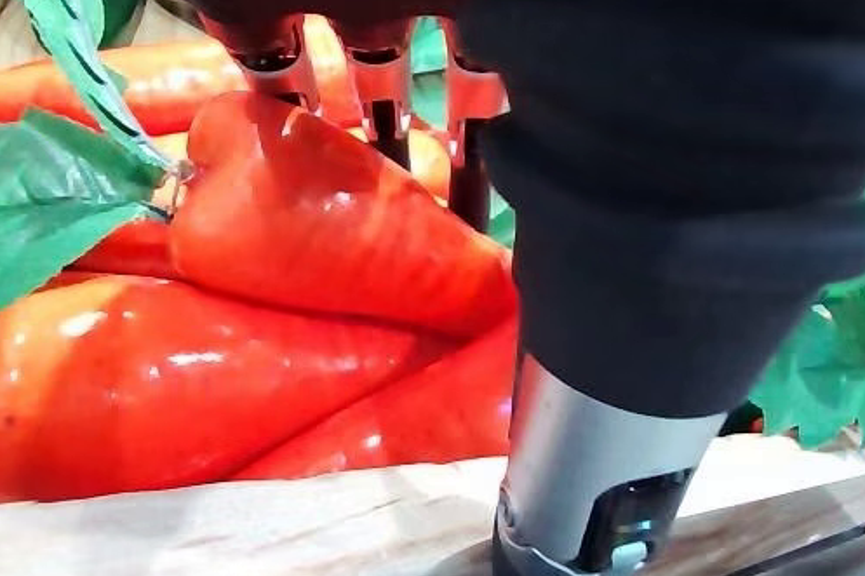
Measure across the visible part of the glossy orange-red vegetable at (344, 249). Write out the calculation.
True size ≈ 4.0 cm
Edges: (331, 311), (368, 146)
Size in pixels = √((368 - 331)² + (311 - 146)²) = 169 px
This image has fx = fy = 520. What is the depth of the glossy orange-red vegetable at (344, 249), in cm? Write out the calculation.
Depth = focal length · true size / size in pixels = 520 · 4.0 / 169 = 12.3 cm
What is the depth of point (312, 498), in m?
0.10
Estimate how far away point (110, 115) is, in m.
0.13
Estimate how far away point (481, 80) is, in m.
0.12
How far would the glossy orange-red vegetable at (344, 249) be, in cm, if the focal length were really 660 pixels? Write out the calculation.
Depth = focal length · true size / size in pixels = 660 · 4.0 / 169 = 15.6 cm
